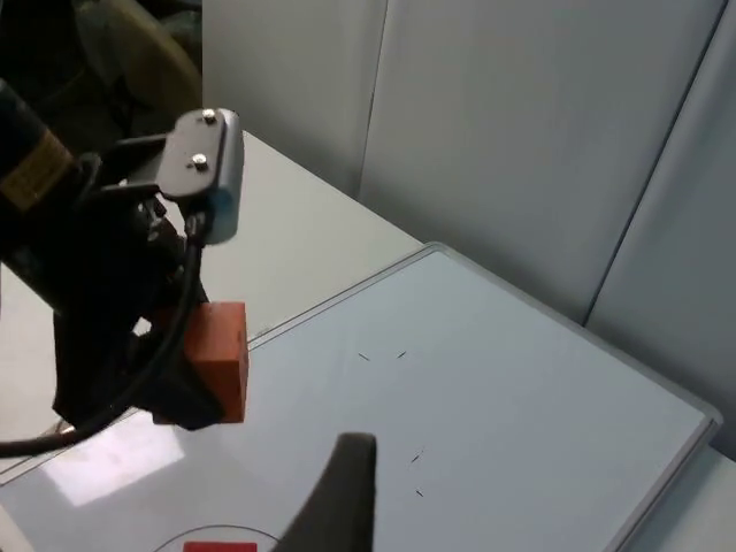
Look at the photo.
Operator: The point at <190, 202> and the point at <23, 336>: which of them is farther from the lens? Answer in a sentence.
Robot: Between the point at <23, 336> and the point at <190, 202>, the one that lies farther from the camera is the point at <23, 336>.
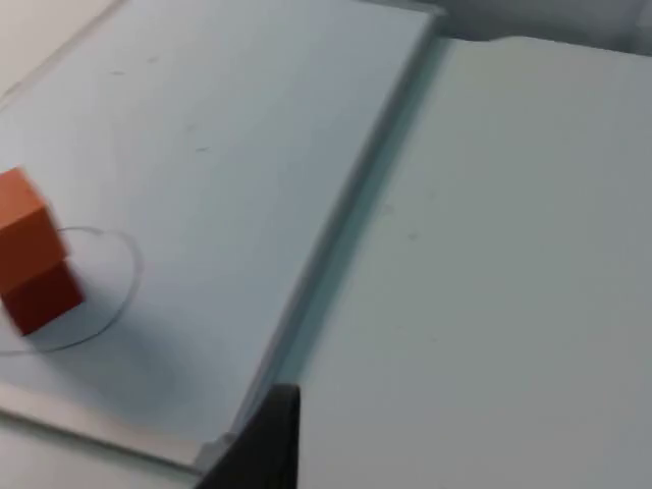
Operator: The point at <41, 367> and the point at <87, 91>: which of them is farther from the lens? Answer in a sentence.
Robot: Between the point at <87, 91> and the point at <41, 367>, the one that lies farther from the camera is the point at <87, 91>.
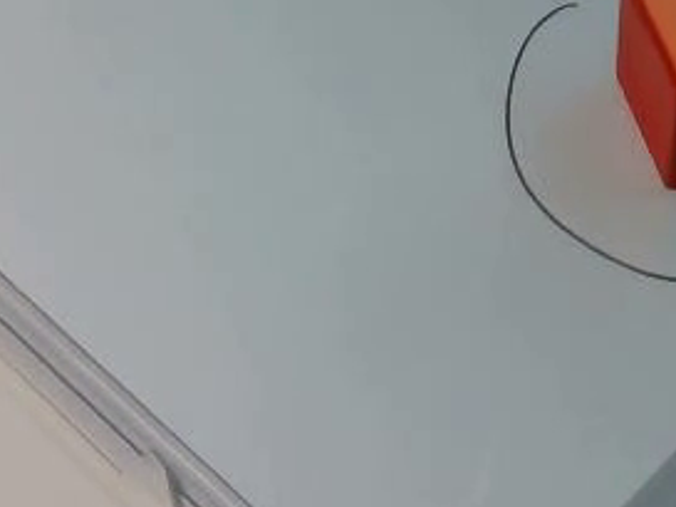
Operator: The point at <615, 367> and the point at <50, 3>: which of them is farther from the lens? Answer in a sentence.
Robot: Between the point at <50, 3> and the point at <615, 367>, the one that lies farther from the camera is the point at <50, 3>.
